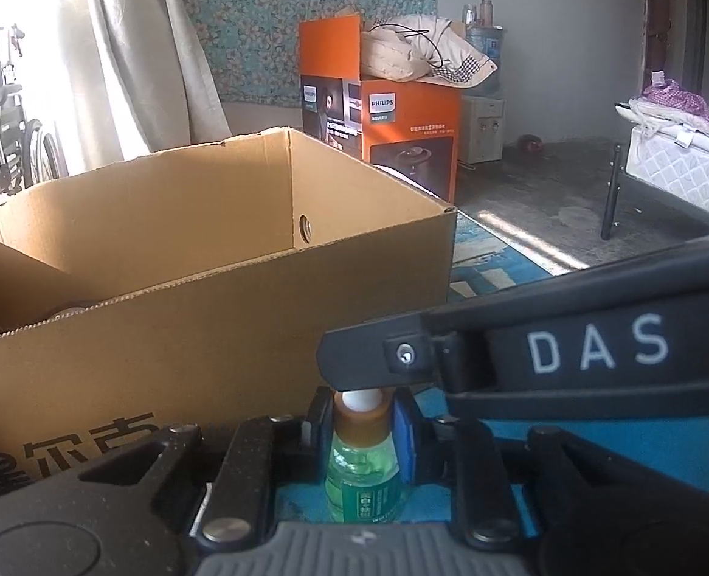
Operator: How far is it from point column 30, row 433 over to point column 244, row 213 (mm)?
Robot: roughly 274 mm
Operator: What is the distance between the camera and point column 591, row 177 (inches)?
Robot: roughly 86.2 in
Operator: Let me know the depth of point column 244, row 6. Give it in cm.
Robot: roughly 167.7 cm
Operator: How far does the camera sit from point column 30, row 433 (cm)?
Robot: roughly 15.2 cm
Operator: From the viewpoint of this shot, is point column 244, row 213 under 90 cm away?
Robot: yes
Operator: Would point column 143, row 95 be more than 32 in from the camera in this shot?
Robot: yes
